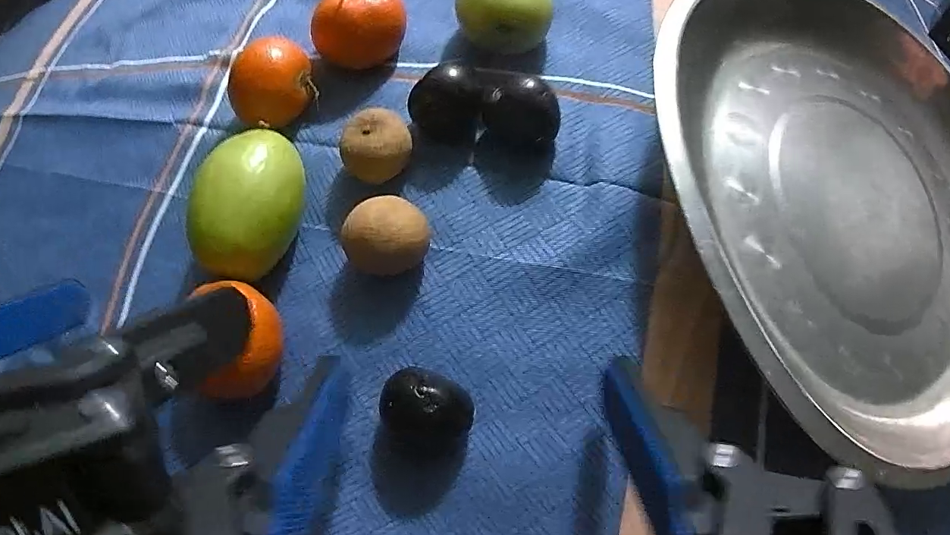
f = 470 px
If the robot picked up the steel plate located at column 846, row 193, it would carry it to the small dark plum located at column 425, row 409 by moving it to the left in the frame.
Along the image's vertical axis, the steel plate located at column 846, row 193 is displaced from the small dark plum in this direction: up.
